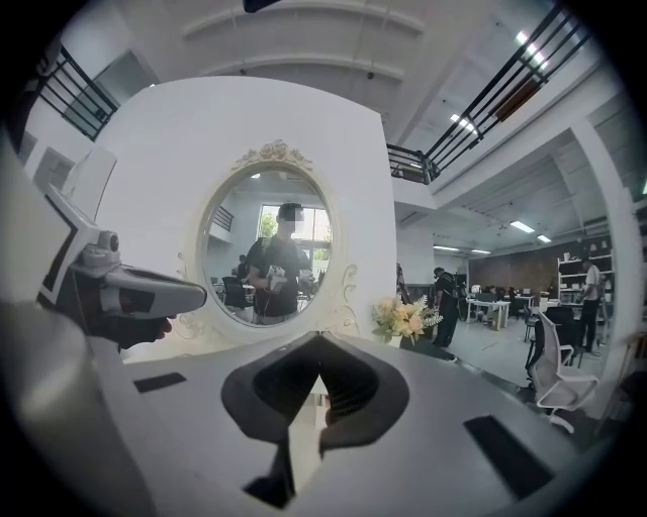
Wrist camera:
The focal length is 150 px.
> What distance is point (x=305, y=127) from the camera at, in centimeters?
52.5 centimeters
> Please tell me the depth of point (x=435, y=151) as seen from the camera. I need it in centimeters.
258.2 centimeters
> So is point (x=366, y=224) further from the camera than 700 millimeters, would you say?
no
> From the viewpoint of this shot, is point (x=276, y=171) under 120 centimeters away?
yes
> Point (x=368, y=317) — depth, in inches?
18.7 inches
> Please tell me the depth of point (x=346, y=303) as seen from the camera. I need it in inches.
17.6 inches
